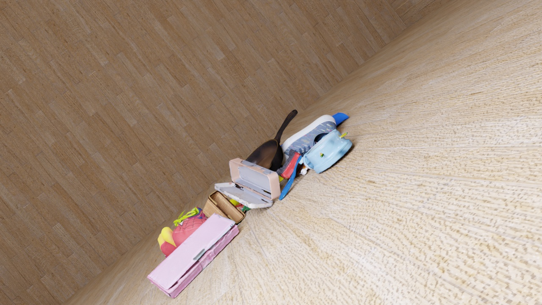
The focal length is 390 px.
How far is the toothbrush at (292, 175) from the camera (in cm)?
101.4
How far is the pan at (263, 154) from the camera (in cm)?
125.9
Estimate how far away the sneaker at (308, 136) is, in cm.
124.8
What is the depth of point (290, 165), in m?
1.098
